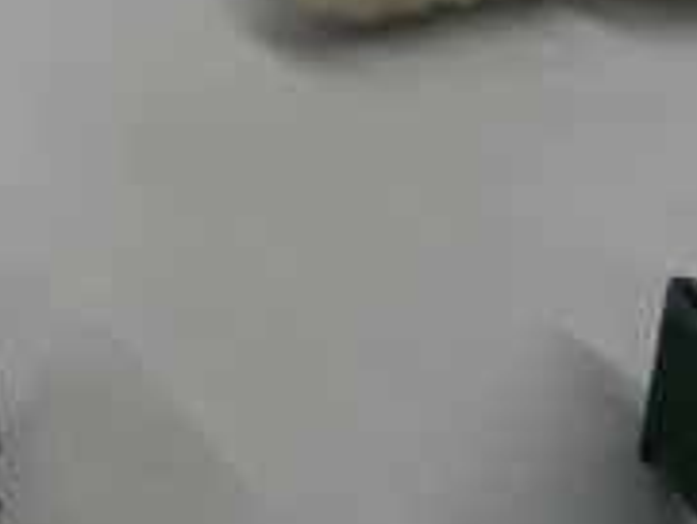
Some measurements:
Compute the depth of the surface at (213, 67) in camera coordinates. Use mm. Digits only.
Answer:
131
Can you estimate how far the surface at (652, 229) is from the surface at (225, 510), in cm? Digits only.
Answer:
7.1
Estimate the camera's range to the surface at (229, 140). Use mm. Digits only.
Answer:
124
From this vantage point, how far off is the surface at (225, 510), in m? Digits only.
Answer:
0.098
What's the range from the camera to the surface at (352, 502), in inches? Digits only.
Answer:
3.9
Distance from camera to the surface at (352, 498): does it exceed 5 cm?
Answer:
Yes.
